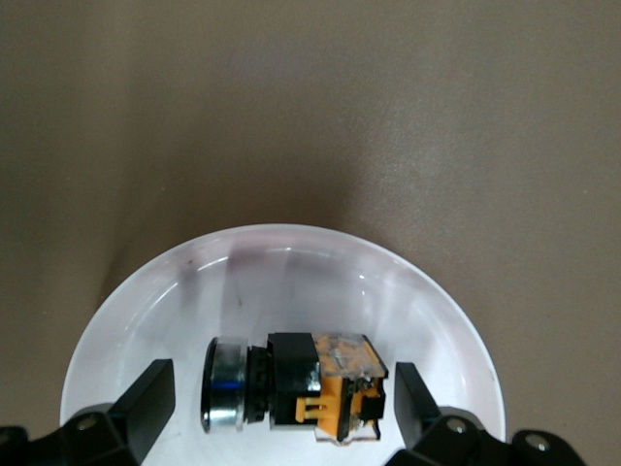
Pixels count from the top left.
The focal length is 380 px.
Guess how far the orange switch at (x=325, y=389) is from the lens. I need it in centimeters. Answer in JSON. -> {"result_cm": 13.4}
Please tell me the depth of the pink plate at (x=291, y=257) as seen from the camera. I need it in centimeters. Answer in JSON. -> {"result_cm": 15.8}
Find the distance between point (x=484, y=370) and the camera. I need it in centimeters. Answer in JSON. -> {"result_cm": 15.3}
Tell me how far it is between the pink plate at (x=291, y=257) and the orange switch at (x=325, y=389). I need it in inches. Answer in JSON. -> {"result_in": 2.1}
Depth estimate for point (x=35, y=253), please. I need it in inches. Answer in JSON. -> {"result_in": 6.5}
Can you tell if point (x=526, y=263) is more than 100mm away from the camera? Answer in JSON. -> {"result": true}
